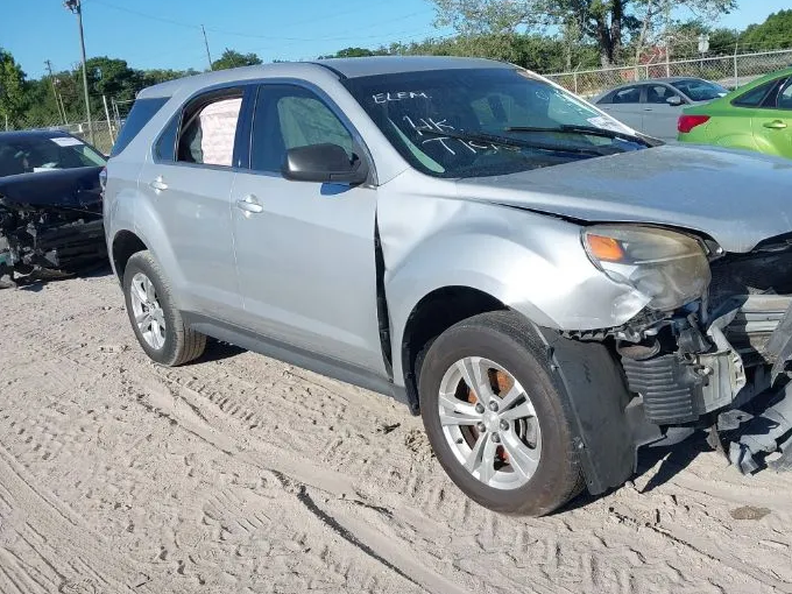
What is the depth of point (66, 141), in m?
10.59
